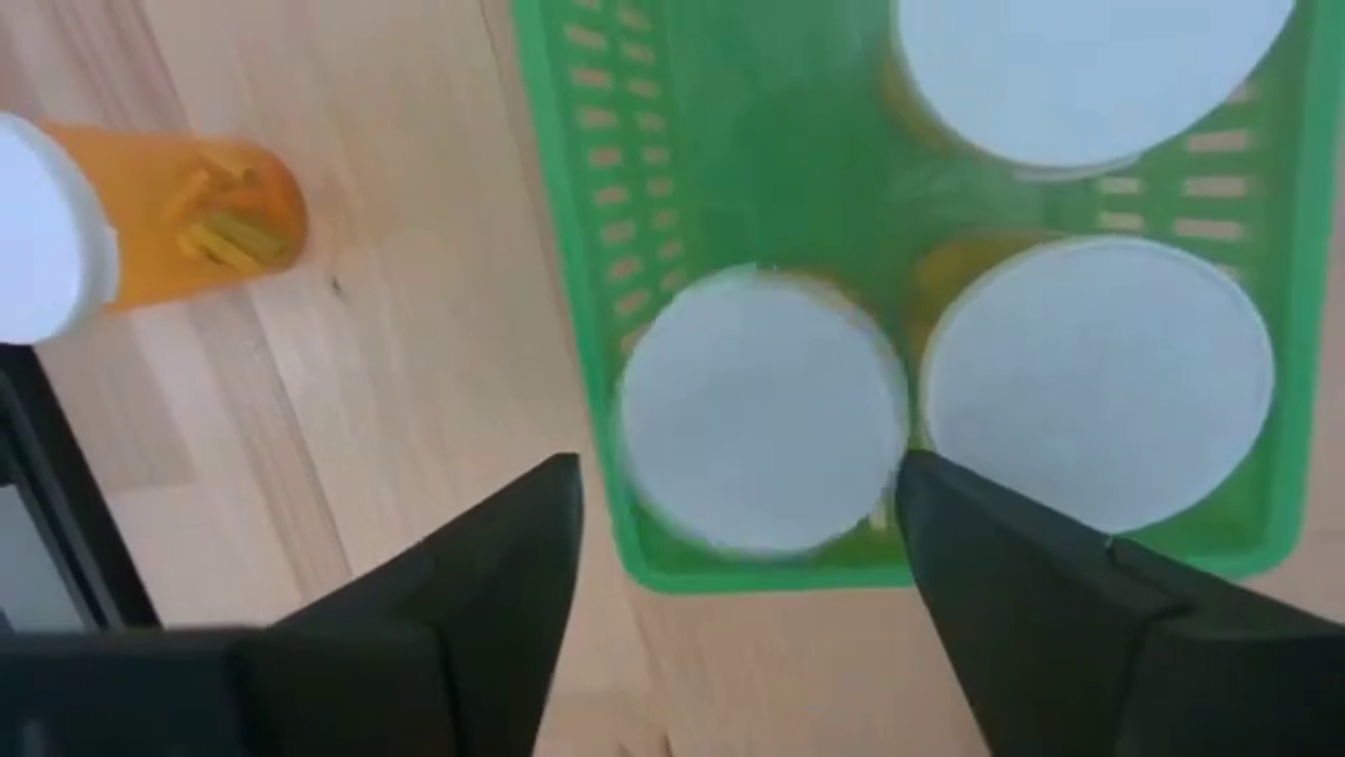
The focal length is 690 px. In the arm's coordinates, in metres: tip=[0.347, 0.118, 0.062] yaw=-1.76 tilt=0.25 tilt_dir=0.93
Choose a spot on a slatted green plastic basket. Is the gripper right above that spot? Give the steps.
Slatted green plastic basket: pixel (730, 158)
Where the gripper would land: (739, 495)
Gap right in the image ≈ -0.013 m
Gap up in the image ≈ 0.056 m
Image right, in the arm's axes = (cos(yaw), sin(yaw)) = (cos(-1.76), sin(-1.76)) = (-0.188, -0.982)
Image up, in the arm's axes = (-sin(yaw), cos(yaw)) = (0.982, -0.188)
Move = gap right × image right + gap up × image up = -0.013 × (-0.188, -0.982) + 0.056 × (0.982, -0.188) = (0.057, 0.002) m
Target = tip + move = (0.347, 0.118) + (0.057, 0.002) = (0.404, 0.120) m
Distance to move = √(0.057² + 0.002²) = 0.057 m
Lined up (within 0.02 m)? 0.057 ≥ 0.02, so no
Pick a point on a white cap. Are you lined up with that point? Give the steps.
White cap: pixel (57, 240)
Where the gripper would land: (739, 495)
Gap right in the image ≈ -0.131 m
Gap up in the image ≈ 0.038 m
Image right, in the arm's axes = (cos(yaw), sin(yaw)) = (cos(-1.76), sin(-1.76)) = (-0.188, -0.982)
Image up, in the arm's axes = (-sin(yaw), cos(yaw)) = (0.982, -0.188)
Move = gap right × image right + gap up × image up = -0.131 × (-0.188, -0.982) + 0.038 × (0.982, -0.188) = (0.062, 0.121) m
Target = tip + move = (0.347, 0.118) + (0.062, 0.121) = (0.409, 0.239) m
Distance to move = √(0.062² + 0.121²) = 0.136 m
Lined up (within 0.02 m)? 0.136 ≥ 0.02, so no
